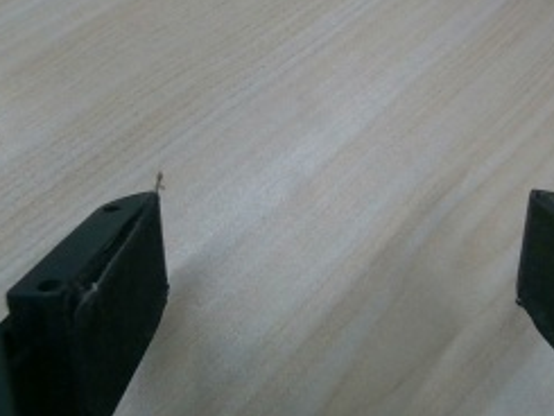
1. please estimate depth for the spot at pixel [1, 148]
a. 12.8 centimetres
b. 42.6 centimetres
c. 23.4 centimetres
a.
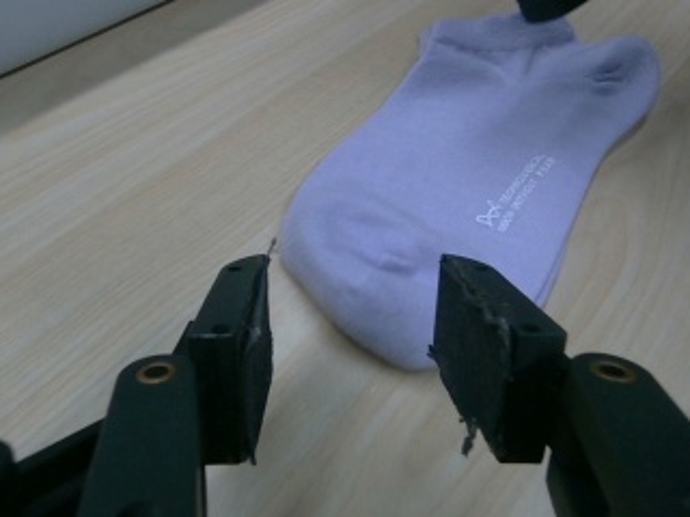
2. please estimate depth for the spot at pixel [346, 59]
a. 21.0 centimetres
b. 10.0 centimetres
a.
